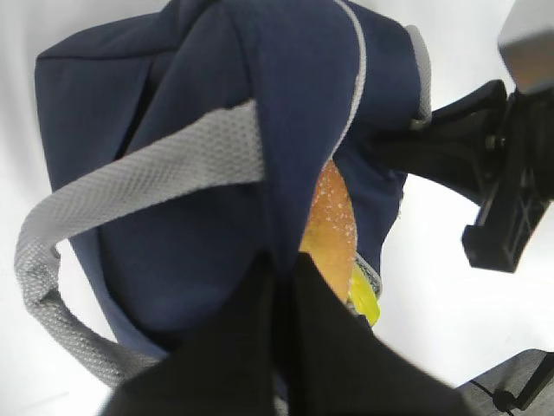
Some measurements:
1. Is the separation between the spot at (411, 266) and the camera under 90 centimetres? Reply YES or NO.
YES
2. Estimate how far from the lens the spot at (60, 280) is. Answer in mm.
282 millimetres
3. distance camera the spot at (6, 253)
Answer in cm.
27 centimetres
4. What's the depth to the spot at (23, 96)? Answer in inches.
10 inches
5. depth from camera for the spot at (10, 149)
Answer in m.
0.26 metres
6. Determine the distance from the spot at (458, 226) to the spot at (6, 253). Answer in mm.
351 millimetres
